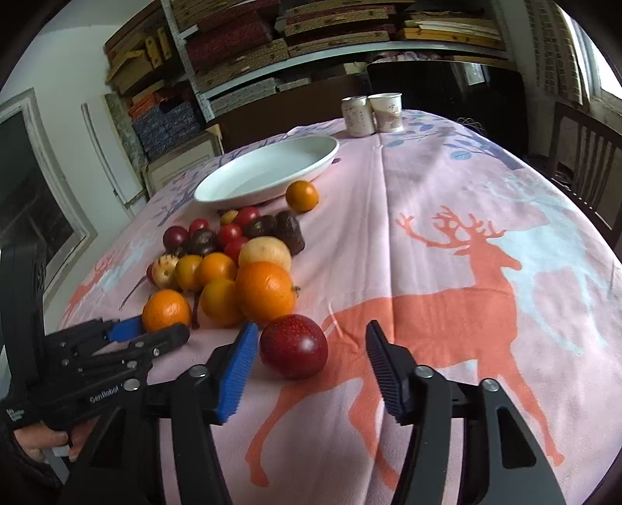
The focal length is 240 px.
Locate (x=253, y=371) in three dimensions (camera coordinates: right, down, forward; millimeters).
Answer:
(-38, 68, 141)

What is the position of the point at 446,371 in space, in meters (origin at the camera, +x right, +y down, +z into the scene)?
(0.073, 0.058, 0.107)

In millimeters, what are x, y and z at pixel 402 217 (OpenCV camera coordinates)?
(86, -45, 216)

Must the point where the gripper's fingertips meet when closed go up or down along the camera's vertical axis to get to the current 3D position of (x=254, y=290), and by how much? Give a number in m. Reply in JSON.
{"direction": "up", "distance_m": 0.020}

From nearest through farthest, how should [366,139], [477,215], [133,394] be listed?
[133,394], [477,215], [366,139]

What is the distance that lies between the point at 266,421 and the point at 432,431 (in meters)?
0.099

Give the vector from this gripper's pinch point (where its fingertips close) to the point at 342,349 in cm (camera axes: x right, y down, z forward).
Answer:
(1.7, 1.4, 0.9)

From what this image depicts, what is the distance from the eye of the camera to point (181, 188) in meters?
0.559

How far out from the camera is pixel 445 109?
3.066ft

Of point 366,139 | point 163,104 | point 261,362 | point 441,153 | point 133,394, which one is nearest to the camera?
point 133,394

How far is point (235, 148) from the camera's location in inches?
47.56

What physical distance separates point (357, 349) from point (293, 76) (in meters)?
1.456

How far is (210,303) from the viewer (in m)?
0.166

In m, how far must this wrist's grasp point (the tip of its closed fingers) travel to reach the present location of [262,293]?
0.044

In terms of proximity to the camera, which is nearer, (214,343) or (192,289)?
(214,343)

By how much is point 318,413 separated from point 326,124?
0.693m

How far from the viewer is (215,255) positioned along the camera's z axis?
204 mm

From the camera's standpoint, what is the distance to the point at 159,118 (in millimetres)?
1131

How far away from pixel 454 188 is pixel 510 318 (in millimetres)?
168

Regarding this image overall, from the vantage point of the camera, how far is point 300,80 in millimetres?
1015

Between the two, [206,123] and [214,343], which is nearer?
[214,343]

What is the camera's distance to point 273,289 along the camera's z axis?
154mm

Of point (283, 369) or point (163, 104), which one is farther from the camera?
point (163, 104)

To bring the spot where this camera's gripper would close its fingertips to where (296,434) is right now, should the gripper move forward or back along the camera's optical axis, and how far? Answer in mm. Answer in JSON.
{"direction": "back", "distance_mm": 25}

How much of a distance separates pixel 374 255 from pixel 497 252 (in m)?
0.107

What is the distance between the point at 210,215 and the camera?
0.351m

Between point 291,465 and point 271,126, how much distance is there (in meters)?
1.361
